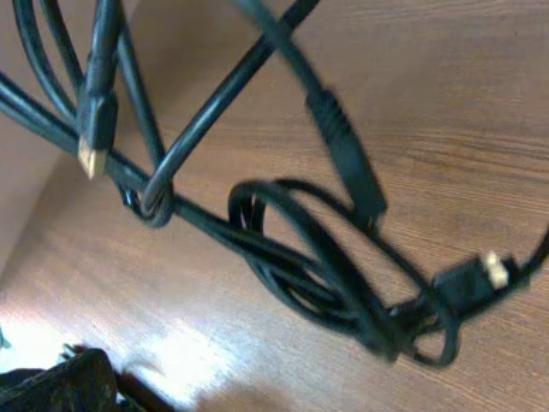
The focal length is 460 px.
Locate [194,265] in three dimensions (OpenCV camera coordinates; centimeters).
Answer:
(-9.4, 7.2, 57.4)

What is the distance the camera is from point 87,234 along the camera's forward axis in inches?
30.62

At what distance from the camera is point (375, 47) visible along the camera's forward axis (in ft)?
1.67

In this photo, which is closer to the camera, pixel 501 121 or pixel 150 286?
pixel 501 121

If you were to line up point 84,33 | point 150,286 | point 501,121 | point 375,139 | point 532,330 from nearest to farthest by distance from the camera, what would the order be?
point 532,330, point 501,121, point 375,139, point 150,286, point 84,33

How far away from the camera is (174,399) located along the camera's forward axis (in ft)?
1.68

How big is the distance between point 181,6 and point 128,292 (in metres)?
0.54

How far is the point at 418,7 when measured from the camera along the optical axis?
48.8 cm

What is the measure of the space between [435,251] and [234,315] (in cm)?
23.2

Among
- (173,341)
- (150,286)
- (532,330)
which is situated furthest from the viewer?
(150,286)

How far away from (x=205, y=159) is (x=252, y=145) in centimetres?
8.7

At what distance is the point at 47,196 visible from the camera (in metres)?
0.94

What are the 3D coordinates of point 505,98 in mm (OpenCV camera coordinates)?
(203, -95, 378)

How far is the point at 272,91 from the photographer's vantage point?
60.1cm

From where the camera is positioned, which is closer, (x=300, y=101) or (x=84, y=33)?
(x=300, y=101)

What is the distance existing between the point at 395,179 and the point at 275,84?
0.816ft

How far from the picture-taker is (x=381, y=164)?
443 millimetres

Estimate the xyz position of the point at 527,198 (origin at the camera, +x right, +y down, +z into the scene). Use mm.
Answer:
(197, -6, 335)

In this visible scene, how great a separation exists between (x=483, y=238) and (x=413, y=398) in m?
0.14

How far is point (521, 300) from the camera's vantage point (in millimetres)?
312

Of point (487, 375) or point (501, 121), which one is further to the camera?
point (501, 121)

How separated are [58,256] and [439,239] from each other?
25.98 inches

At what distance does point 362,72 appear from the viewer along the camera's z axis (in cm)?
50.6
